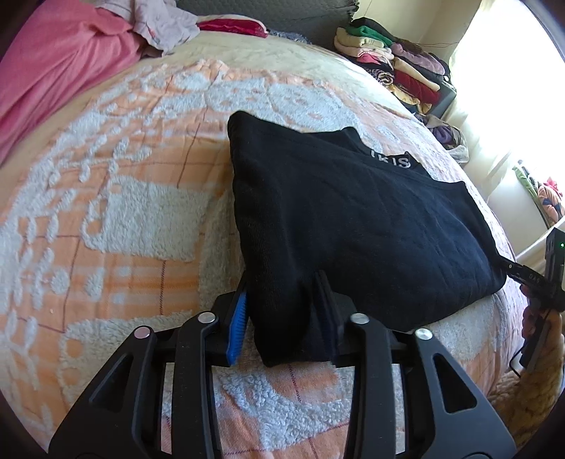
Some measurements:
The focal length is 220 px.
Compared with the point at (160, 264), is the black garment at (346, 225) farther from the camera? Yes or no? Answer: yes
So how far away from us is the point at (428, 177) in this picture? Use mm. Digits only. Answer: 292
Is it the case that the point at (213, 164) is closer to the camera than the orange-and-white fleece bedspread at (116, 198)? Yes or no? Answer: no
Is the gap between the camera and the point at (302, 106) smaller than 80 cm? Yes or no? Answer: yes
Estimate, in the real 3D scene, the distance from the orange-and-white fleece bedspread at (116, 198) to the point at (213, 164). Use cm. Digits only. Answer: 9.7
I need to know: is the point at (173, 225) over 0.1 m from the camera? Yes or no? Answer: yes
